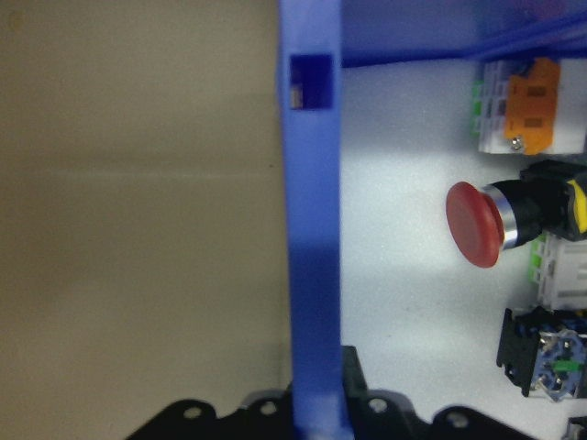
[request] If you stretched a string from the surface at <541, 348> straight to the surface at <26, 224>, how long would it be (centimetres)? No need to be exact. Number only.
[reply] 28
[request] The orange-and-white switch block at <527, 114> is how far from the camera (centimetres)? No need to be exact. Number only.
[reply] 17
[request] Is it the red mushroom push-button at <477, 225> or the surface at <26, 224> that's farther from the camera?
[reply] surface at <26, 224>
